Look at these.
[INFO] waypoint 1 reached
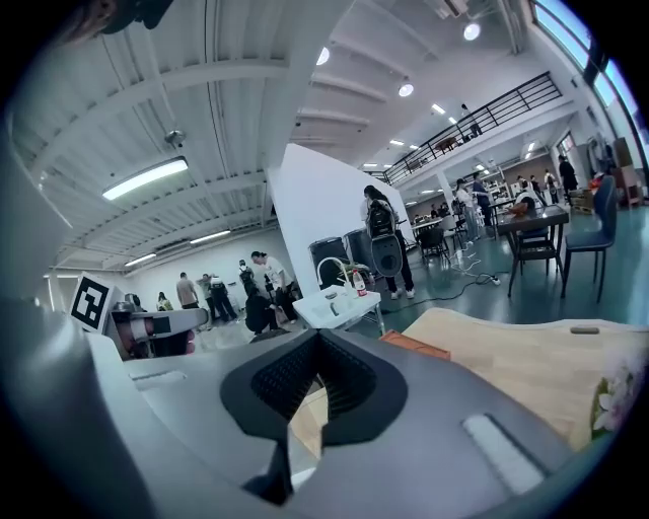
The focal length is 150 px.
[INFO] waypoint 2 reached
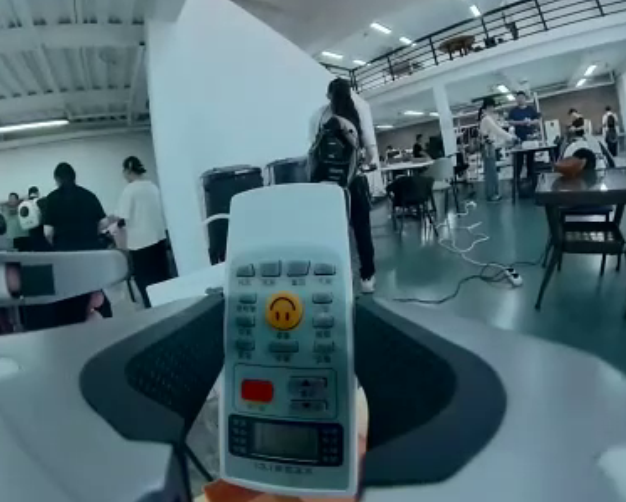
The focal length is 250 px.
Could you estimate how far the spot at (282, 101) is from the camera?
Roughly 2.76 metres from the viewpoint.
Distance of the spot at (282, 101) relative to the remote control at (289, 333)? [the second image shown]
Estimated: 3.27 metres.
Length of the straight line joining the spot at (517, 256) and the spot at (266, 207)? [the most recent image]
~2.28 metres
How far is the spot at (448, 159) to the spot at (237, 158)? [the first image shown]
About 5.87 metres, straight-line.
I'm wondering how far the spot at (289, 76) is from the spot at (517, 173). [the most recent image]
Best guess: 3.67 metres.
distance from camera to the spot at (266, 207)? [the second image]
Estimated at 0.10 metres.
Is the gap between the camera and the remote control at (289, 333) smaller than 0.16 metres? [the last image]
Yes.
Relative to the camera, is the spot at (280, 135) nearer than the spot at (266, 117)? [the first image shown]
No.
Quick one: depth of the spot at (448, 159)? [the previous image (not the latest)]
3.64 metres, roughly.
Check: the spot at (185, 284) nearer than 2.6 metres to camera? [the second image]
Yes.
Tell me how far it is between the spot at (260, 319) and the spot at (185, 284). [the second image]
Somewhere around 1.22 metres.
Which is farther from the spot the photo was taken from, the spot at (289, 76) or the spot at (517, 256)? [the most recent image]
It's the spot at (289, 76).
